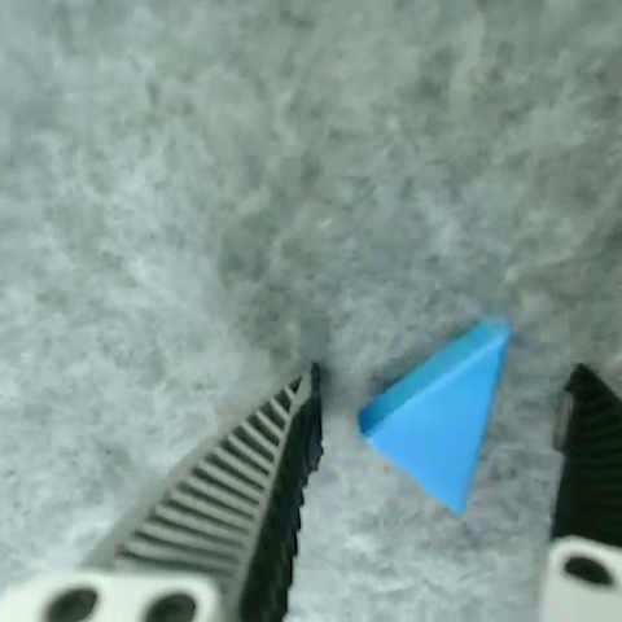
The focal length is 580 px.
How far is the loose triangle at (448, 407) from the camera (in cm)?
11.3
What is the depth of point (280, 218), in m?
0.099
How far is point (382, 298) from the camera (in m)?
0.108
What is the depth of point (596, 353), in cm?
11.7
